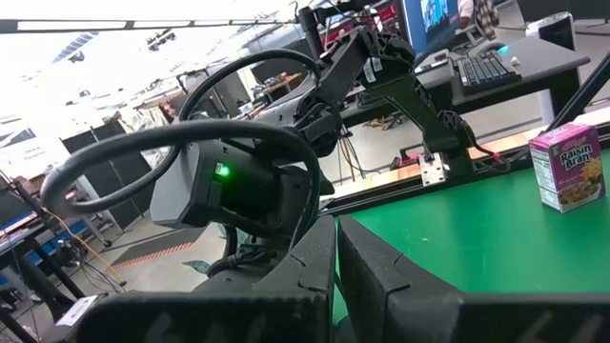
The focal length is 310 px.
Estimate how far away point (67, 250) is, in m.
3.171
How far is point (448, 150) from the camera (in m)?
0.656
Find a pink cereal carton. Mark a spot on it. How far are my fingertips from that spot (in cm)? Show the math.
Where the fingertips would meet: at (336, 228), depth ≈ 11.0 cm
Pink cereal carton: at (566, 151), depth ≈ 44.8 cm
Ahead = object depth - fingertip depth = 44.8 - 11.0 = 33.8 cm
Right of the fingertips ≈ 37.0 cm
Down from the fingertips ≈ -5.2 cm
Straight-line distance = sqrt(ahead^2 + right^2 + down^2) = sqrt(33.8^2 + 37.0^2 + (-5.2)^2) = 50.4 cm
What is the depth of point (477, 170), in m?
0.664
